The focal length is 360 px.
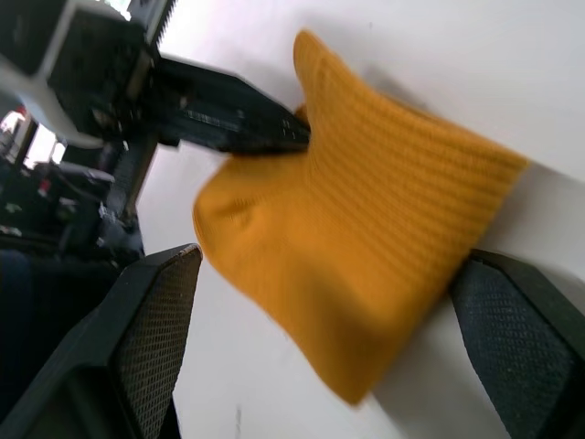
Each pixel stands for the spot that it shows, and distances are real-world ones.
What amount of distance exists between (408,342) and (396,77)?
8.1cm

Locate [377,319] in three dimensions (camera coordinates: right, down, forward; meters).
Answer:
(0.022, 0.027, 0.093)

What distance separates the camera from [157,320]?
0.07m

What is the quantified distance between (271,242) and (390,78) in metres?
0.07

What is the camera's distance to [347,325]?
98mm

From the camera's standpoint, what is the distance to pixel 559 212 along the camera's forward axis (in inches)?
2.98

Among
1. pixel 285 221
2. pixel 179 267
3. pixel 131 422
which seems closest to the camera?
pixel 131 422

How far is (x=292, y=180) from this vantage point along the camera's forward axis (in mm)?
138

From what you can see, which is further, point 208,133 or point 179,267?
point 208,133

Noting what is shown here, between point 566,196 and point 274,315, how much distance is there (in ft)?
0.28

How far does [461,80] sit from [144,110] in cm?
11.9

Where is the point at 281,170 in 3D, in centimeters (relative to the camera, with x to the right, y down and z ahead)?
(-0.4, -1.8, 14.3)

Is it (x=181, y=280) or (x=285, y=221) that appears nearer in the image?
(x=181, y=280)

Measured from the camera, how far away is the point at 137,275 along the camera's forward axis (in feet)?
0.24

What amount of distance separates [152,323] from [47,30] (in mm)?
113

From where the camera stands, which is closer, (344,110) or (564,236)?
(564,236)

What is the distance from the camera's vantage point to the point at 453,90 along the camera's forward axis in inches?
3.84

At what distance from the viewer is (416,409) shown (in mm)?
89

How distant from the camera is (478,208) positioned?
0.08 m

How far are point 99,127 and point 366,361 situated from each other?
0.447 ft

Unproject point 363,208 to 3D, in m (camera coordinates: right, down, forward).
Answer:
(0.020, -0.002, 0.101)

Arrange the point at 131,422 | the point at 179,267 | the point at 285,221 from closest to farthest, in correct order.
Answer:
1. the point at 131,422
2. the point at 179,267
3. the point at 285,221

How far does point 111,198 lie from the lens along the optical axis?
153mm
